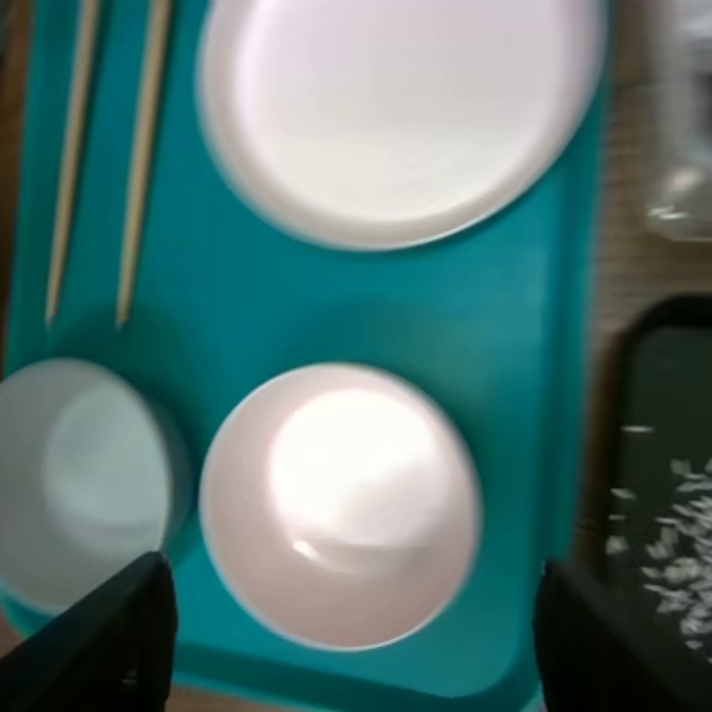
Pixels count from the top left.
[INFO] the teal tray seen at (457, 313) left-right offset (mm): 49 right
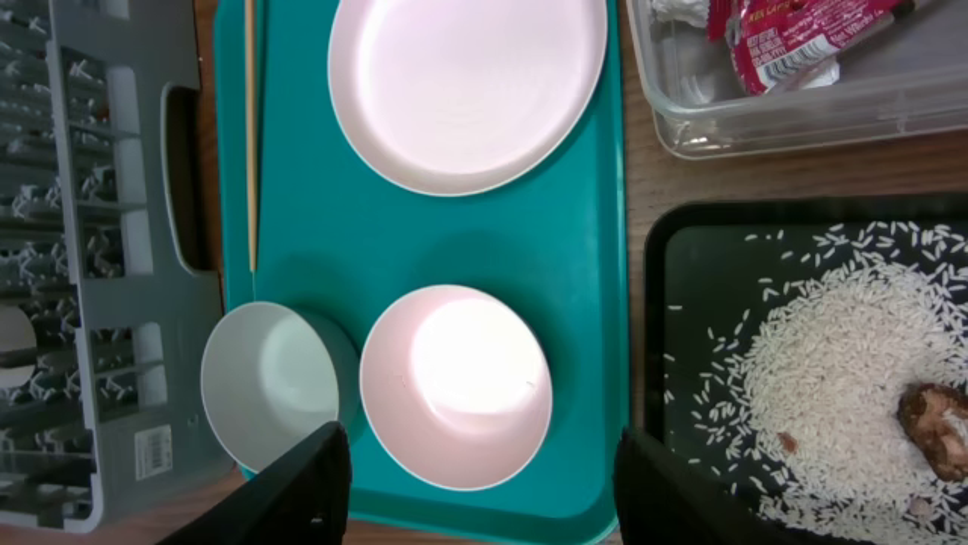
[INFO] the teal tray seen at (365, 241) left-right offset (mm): 84 left
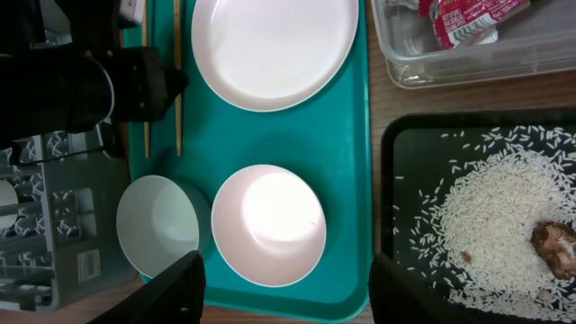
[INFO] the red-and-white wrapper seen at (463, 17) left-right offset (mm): 132 right
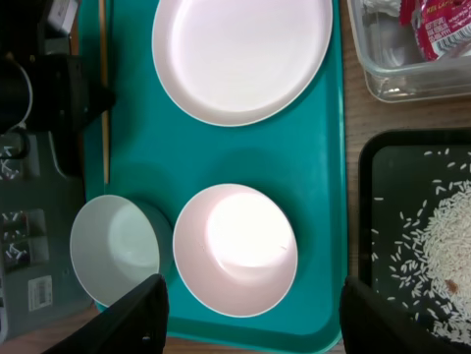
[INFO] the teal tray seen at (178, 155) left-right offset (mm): 84 left
